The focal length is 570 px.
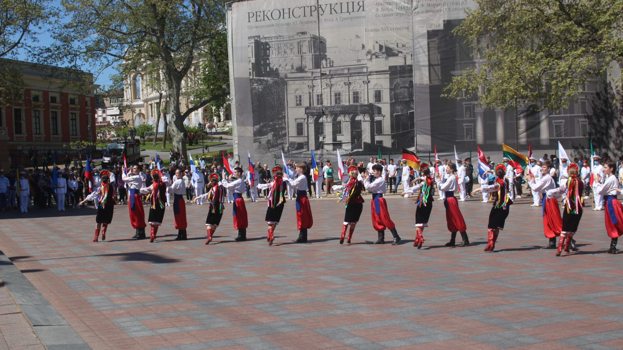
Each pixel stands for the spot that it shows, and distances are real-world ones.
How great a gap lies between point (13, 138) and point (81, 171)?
26344mm

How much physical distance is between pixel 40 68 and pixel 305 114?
55.3ft

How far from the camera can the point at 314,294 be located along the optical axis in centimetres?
779

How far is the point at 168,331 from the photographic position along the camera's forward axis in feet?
20.2

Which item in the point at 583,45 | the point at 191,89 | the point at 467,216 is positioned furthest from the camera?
the point at 191,89

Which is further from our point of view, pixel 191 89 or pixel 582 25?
pixel 191 89

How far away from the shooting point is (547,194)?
1098 centimetres

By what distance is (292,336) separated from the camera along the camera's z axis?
5949mm

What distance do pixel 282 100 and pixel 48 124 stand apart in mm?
32706

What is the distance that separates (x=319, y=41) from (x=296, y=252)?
2371 centimetres

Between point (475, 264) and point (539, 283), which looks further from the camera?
point (475, 264)

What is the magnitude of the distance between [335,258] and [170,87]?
29.5m

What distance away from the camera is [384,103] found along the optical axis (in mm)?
32625

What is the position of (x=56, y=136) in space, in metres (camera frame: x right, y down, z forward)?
(-25.22, -3.83, 56.66)

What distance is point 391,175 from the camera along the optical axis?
89.1ft

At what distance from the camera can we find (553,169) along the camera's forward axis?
18.8 metres

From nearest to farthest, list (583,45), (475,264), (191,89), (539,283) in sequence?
(539,283), (475,264), (583,45), (191,89)

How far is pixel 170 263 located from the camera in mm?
10375

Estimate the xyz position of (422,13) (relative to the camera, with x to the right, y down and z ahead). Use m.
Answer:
(6.18, -8.98, 31.84)

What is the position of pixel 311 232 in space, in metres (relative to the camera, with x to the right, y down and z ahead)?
(0.01, 1.46, 14.67)

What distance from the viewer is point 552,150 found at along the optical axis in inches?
1218

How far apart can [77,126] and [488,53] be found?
46656 millimetres

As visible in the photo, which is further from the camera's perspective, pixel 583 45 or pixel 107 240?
pixel 583 45
